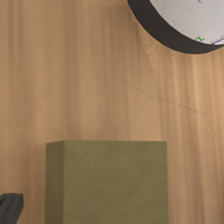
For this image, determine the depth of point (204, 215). 5.5 inches
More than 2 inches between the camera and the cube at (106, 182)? yes
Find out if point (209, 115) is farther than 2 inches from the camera yes
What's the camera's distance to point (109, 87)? 5.1 inches
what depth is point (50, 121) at 4.7 inches
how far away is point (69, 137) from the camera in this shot 4.8 inches
